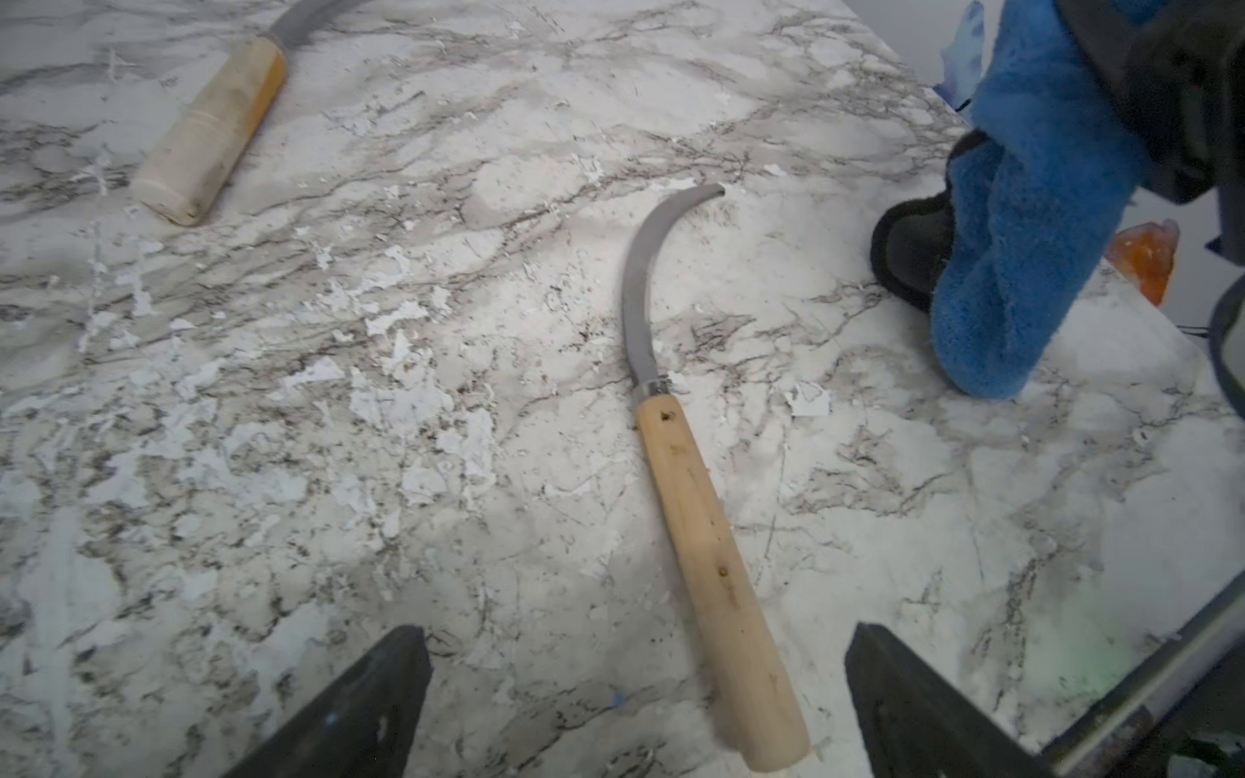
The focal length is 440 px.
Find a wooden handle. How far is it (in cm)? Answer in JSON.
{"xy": [741, 649], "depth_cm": 14.9}
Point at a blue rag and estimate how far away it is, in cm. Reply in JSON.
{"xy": [1044, 185], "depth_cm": 15.2}
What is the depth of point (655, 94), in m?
0.323
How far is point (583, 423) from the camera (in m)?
0.199
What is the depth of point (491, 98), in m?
0.290
